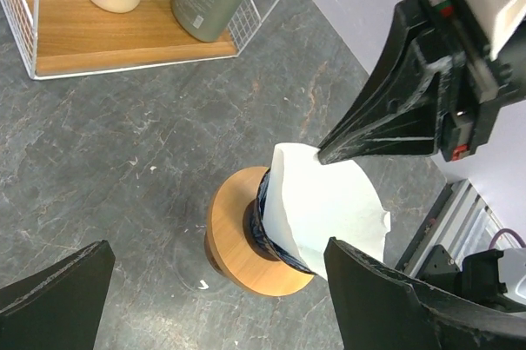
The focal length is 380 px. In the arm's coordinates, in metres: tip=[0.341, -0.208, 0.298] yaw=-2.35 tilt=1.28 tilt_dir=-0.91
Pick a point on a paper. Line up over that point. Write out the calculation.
Paper: pixel (322, 201)
Going straight down, the gripper lands at: (106, 311)
Gap right in the image ≈ 0.111 m
Gap up in the image ≈ 0.062 m
Image right, in the arm's axes = (cos(yaw), sin(yaw)) = (cos(-2.35), sin(-2.35)) = (-0.703, -0.711)
Image up, in the arm's axes = (-sin(yaw), cos(yaw)) = (0.711, -0.703)
Move = gap right · image right + gap up · image up = 0.111 · (-0.703, -0.711) + 0.062 · (0.711, -0.703) = (-0.034, -0.123) m
New position = tip + move = (0.341, -0.208) + (-0.034, -0.123) = (0.307, -0.331) m
Length of the move = √((-0.034)² + (-0.123)²) = 0.128 m
Lined up before moving (within 0.02 m)? 0.128 ≥ 0.02, so no
